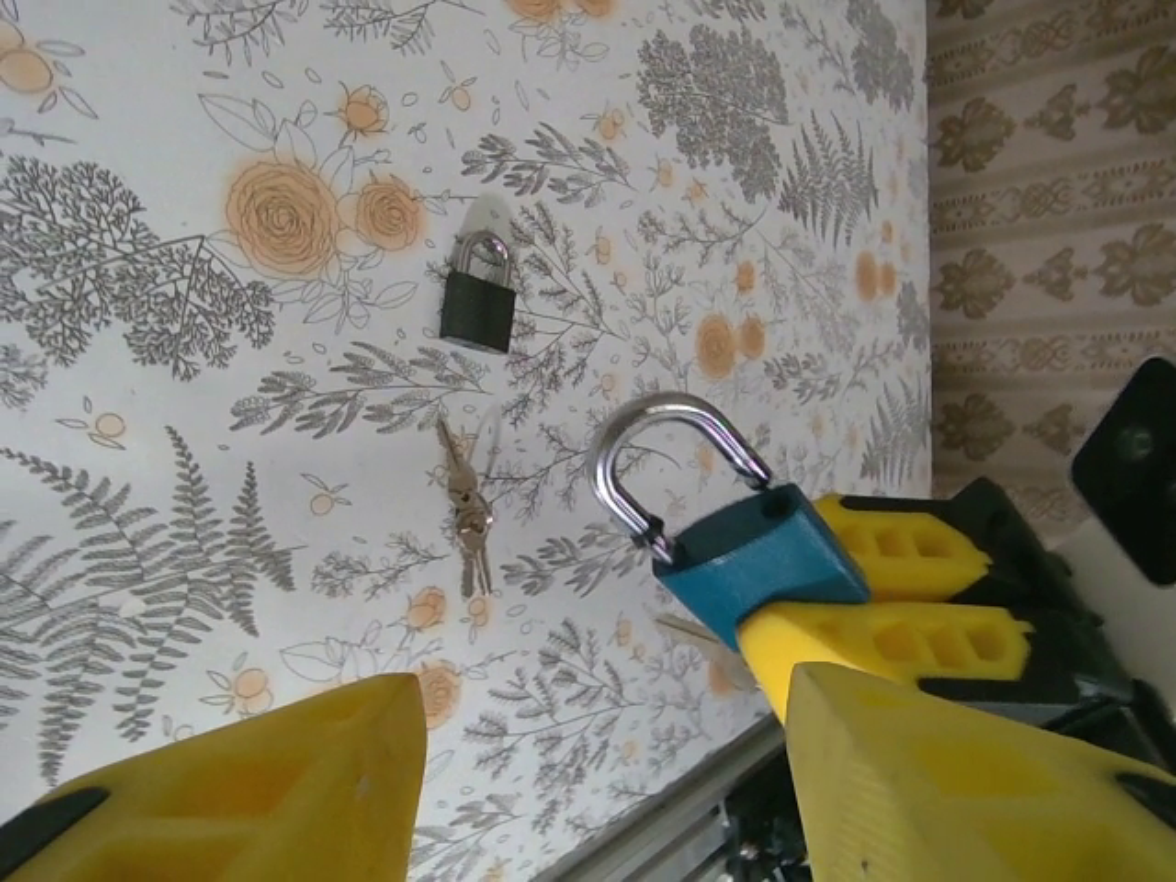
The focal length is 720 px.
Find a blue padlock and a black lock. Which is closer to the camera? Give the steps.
Blue padlock: at (765, 550), depth ≈ 14.9 cm
Black lock: at (480, 304), depth ≈ 30.0 cm
Depths: 14.9 < 30.0
Closer: blue padlock
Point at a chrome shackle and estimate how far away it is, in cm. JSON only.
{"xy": [655, 408], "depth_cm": 15.4}
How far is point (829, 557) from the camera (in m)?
0.152
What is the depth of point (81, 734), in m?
0.217
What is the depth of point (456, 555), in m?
0.310
